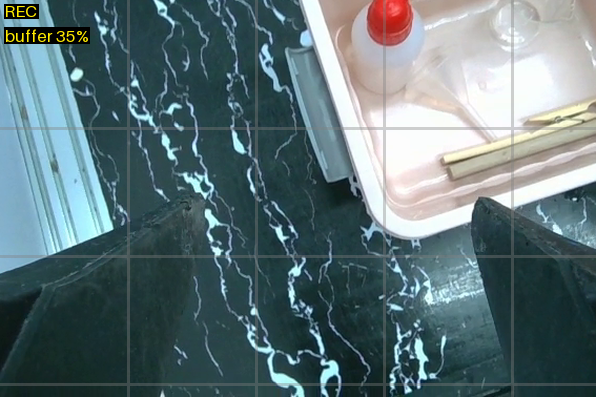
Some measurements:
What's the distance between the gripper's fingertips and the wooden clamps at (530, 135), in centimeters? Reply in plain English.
Measured at the fingertips, my distance to the wooden clamps at (530, 135) is 34.1 cm.
